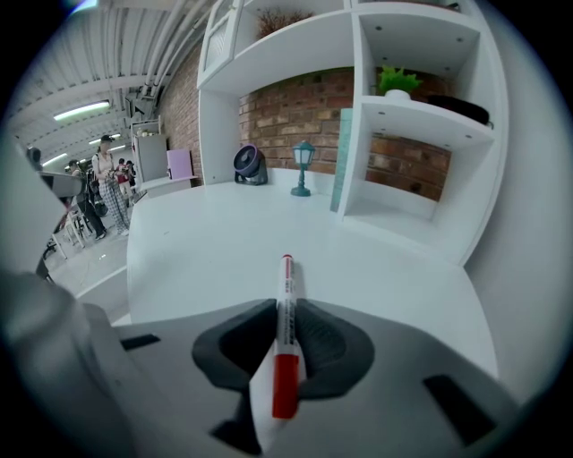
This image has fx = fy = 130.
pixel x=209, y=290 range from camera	123 millimetres.
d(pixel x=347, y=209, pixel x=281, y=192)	280 millimetres.
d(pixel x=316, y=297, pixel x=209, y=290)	109 millimetres.
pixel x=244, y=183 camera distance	642 millimetres.
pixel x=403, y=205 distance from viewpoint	357 millimetres.
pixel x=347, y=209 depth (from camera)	295 millimetres.
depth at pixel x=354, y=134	202 millimetres.
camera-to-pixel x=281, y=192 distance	501 millimetres.
